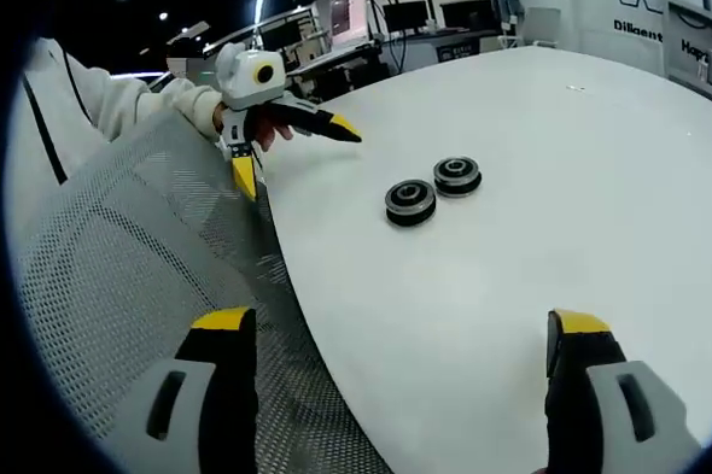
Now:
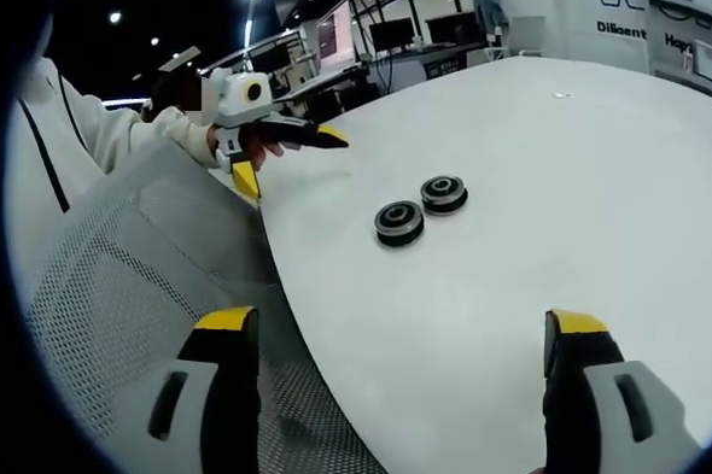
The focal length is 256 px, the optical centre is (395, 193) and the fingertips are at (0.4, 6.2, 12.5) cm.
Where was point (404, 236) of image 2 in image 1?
[415, 216]
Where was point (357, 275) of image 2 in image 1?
[364, 256]
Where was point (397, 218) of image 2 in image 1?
[409, 197]
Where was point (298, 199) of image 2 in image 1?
[306, 177]
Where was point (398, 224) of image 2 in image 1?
[410, 204]
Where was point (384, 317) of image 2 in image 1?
[390, 302]
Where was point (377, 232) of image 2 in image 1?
[387, 210]
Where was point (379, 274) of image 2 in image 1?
[386, 256]
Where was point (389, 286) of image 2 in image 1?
[395, 268]
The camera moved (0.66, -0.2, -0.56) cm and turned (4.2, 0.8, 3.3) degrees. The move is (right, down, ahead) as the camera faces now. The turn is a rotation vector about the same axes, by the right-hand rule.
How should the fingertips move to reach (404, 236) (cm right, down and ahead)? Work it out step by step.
Match in image 1: (415, 216)
Lens distortion: small
Without the rotation = (415, 216) rotated by (-4.2, -0.8, -3.3) degrees = (413, 234)
Shift in x = 413 - 404 = 9 px, too small to triangulate
Depth: about 20.6 cm
Right of the camera = (x - centre x) * depth / focal length = (404 - 395) * 20.6 / 256 = 0.7 cm
Down from the camera = (y - centre y) * depth / focal length = (236 - 193) * 20.6 / 256 = 3.5 cm
Offset = (right, down, depth) - fingertips = (0.7, 3.5, 20.6) - (0.4, 6.2, 12.5) = (0.3, -2.7, 8.1) cm
Would closing now pinch that exact spot? no
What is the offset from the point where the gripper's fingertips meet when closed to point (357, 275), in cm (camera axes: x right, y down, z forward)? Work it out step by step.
Match in image 1: (364, 256)
Lens distortion: small
Without the rotation = (364, 256) rotated by (-4.2, -0.8, -3.3) degrees = (364, 278)
Shift in x = 364 - 357 = 7 px, too small to triangulate
Depth: about 19.9 cm
Right of the camera: about -3.0 cm
Down from the camera: about 6.7 cm
Offset = (right, down, depth) - fingertips = (-3.0, 6.7, 19.9) - (0.4, 6.2, 12.5) = (-3.4, 0.5, 7.4) cm
Would closing now pinch that exact spot? no
